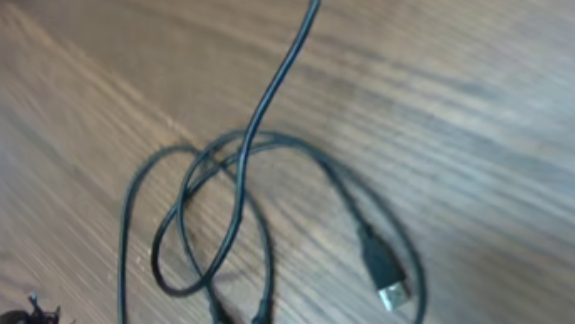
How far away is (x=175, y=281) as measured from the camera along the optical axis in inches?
14.58

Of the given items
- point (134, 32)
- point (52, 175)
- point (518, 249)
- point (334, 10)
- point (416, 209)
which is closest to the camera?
point (518, 249)

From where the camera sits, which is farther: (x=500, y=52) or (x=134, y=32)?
(x=134, y=32)

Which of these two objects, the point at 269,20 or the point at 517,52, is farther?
the point at 269,20

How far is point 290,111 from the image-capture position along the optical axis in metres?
0.340

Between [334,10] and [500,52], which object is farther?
[334,10]

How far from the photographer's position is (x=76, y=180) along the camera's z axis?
409 millimetres

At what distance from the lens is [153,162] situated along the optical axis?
0.381 metres

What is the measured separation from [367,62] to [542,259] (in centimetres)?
14.6

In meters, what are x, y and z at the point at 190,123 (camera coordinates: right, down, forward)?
(-0.065, -0.026, 0.370)

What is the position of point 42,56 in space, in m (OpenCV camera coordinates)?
(-0.188, -0.082, 0.429)

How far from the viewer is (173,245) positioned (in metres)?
0.372

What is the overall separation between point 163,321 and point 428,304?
7.02 inches

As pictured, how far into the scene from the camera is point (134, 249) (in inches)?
15.15

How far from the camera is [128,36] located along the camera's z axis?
396mm

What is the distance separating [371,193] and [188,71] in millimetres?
152

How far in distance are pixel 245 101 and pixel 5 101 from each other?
0.215 m

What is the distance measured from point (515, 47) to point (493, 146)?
5.5 centimetres

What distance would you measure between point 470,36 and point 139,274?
265 mm

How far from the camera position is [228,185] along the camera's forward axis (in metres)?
0.356

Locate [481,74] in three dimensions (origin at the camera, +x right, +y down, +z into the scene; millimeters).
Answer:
(108, -48, 293)

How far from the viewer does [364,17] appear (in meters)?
0.323

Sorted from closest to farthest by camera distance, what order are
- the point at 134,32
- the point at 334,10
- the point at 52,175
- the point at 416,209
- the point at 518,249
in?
the point at 518,249 < the point at 416,209 < the point at 334,10 < the point at 134,32 < the point at 52,175
